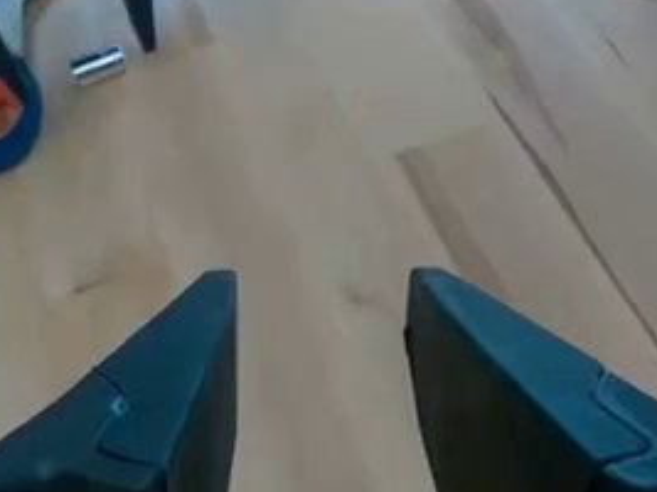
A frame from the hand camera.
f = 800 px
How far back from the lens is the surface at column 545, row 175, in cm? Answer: About 28.7 cm.
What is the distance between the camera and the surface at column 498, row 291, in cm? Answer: About 26.5 cm.
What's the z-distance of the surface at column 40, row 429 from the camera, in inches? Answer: About 2.6 in.
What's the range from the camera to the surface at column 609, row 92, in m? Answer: About 0.305 m.
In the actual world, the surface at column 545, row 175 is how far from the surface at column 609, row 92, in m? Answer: About 0.048 m.
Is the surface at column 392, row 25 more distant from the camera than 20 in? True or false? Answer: False.
